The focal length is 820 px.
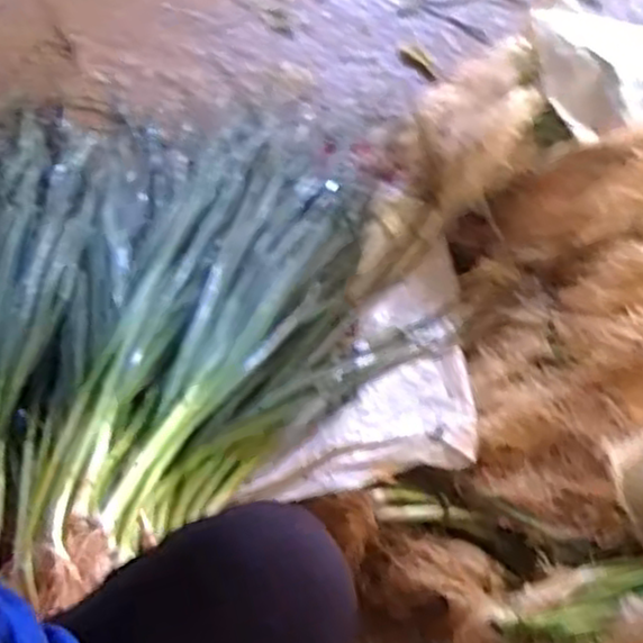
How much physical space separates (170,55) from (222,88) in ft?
0.485

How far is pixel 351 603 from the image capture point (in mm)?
444

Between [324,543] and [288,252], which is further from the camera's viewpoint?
[288,252]

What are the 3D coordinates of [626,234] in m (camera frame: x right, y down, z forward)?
(0.340, -0.097, 0.930)

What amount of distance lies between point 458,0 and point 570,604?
1.118m

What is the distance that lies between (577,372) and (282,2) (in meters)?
0.917

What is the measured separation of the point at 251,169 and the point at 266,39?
1.146 ft

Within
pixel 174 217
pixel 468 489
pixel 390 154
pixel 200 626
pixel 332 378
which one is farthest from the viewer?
pixel 390 154

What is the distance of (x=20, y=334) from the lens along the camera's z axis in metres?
0.888

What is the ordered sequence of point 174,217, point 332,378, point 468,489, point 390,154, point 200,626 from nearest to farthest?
point 200,626 < point 468,489 < point 332,378 < point 174,217 < point 390,154

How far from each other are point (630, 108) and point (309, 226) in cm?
41.1

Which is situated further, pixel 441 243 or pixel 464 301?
pixel 441 243

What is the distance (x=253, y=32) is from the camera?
4.701 feet

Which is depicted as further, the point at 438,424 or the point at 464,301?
the point at 464,301

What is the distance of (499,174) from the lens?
102.6 cm

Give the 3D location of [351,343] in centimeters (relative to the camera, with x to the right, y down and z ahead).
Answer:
(3.7, 2.8, 102.9)

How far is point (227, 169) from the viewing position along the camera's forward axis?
1.167 m

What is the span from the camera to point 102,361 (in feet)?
2.794

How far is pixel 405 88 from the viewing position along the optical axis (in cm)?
131.1

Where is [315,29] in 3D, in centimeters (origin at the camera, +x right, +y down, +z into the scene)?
(-1.1, -49.8, 142.9)

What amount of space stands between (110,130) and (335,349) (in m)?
0.515

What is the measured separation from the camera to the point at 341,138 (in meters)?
1.250

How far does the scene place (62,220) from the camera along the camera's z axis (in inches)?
42.03
